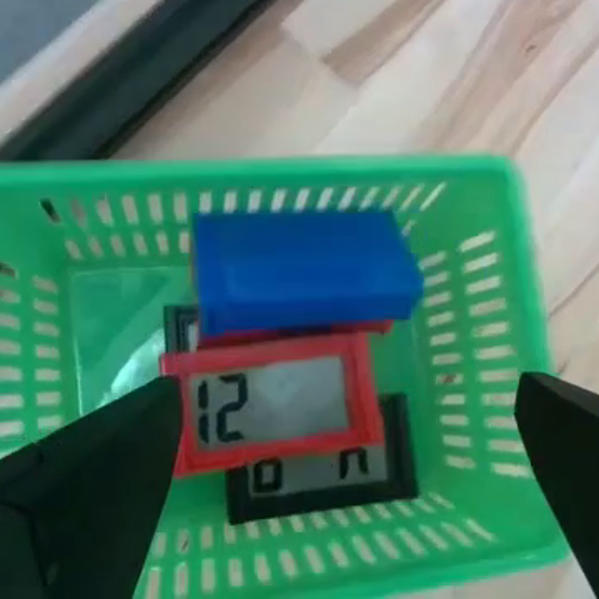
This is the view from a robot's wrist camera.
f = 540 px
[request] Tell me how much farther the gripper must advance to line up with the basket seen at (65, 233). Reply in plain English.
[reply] The along-axis distance from the fingertips to the basket seen at (65, 233) works out to 6.0cm.
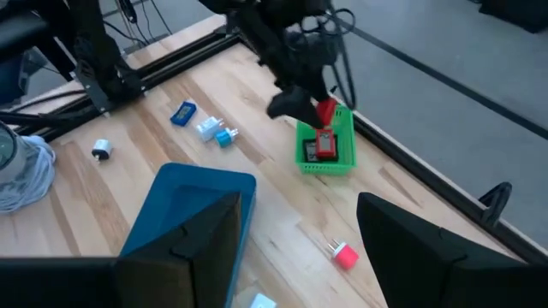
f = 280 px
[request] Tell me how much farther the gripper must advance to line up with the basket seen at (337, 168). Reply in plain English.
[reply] The along-axis distance from the fingertips to the basket seen at (337, 168) works out to 38.3cm.
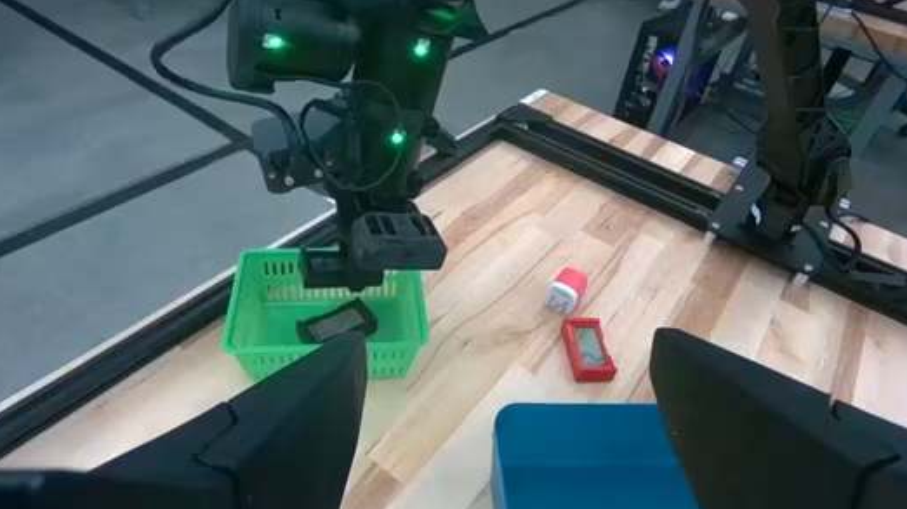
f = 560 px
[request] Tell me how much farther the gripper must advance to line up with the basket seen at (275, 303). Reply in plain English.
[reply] The along-axis distance from the fingertips to the basket seen at (275, 303) works out to 37.2cm.
